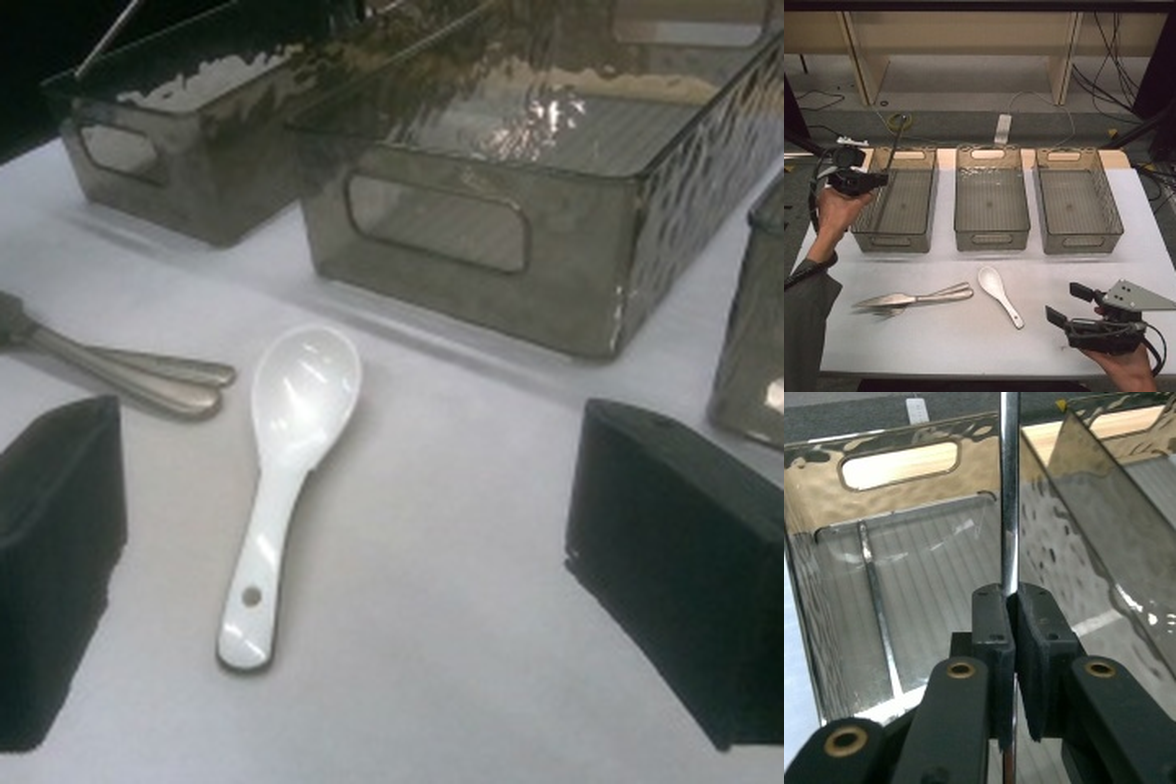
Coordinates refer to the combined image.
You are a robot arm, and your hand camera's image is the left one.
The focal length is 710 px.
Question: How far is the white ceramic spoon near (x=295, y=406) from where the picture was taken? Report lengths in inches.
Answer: 10.9 inches

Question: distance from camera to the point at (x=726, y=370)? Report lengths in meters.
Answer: 0.240 meters

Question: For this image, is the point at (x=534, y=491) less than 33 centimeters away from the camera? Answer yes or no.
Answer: Yes

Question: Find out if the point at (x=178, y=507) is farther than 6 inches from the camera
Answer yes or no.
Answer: Yes

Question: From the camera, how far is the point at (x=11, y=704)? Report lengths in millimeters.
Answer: 64 millimeters

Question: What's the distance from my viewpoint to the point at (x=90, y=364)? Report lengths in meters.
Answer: 0.307 meters

